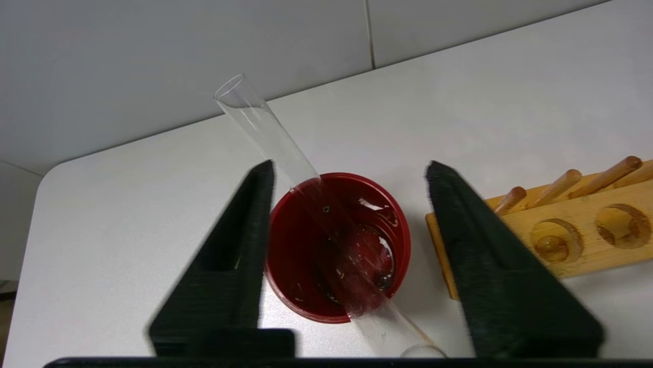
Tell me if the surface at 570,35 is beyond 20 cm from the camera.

yes

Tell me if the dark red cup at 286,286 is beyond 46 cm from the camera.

no

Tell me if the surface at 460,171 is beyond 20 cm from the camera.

yes

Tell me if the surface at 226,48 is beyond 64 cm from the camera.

no

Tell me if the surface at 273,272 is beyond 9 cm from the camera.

yes

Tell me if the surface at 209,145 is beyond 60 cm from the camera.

no

